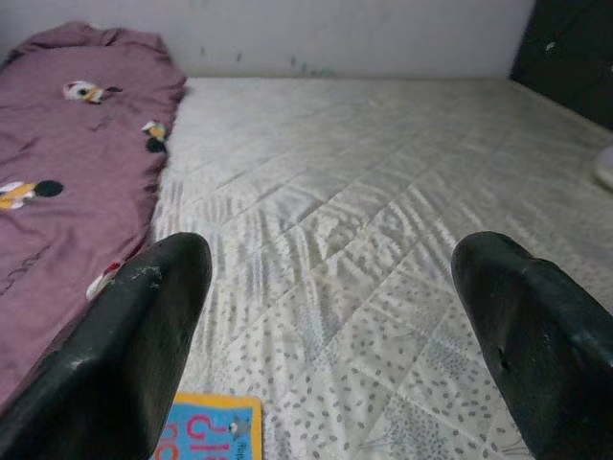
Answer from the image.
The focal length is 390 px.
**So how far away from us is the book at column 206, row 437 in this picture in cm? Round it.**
36 centimetres

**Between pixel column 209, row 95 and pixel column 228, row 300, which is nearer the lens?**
pixel column 228, row 300

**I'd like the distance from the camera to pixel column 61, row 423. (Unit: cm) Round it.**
5 centimetres

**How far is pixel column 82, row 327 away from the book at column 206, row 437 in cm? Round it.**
36 centimetres

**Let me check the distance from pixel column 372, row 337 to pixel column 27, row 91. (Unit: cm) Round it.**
100 centimetres

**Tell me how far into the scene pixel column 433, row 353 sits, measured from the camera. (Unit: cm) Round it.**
47 centimetres

